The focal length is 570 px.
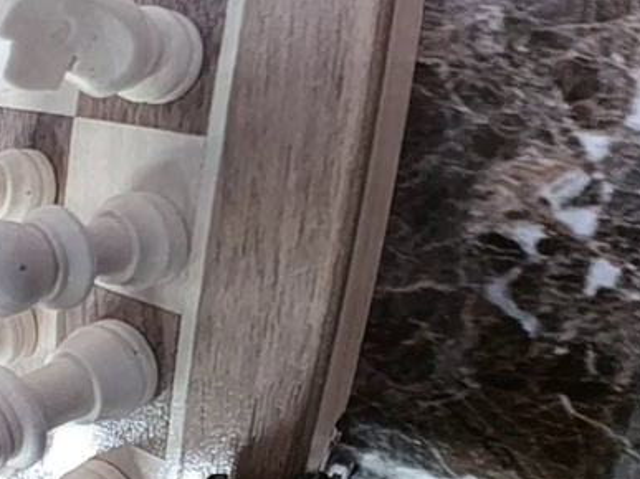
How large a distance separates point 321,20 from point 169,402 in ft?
0.23

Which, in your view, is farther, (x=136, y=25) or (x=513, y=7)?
(x=513, y=7)

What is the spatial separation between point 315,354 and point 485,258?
0.04m

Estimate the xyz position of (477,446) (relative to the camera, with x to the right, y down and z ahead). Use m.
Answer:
(0.032, 0.041, 0.105)

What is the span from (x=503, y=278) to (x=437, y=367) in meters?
0.02

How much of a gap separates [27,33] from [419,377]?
3.53 inches

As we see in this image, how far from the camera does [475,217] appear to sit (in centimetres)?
10.1

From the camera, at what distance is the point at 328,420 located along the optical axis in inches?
3.70

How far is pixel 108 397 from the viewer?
0.09m

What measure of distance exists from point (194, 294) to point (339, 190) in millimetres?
30

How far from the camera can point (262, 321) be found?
0.288 feet

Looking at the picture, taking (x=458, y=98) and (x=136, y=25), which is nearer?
(x=136, y=25)

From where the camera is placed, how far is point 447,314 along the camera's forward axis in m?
0.10

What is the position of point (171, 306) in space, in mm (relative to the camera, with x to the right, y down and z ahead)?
(-25, 11, 93)

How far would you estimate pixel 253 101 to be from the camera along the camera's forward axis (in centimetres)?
8.5

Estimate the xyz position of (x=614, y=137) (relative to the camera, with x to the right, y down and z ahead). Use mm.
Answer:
(52, -17, 90)

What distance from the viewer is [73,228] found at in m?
0.07

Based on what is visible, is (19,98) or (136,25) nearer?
(136,25)

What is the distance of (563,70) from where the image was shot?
9.2 centimetres

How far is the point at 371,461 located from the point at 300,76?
3.09 inches

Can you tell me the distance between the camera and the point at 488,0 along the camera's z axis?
0.310 ft
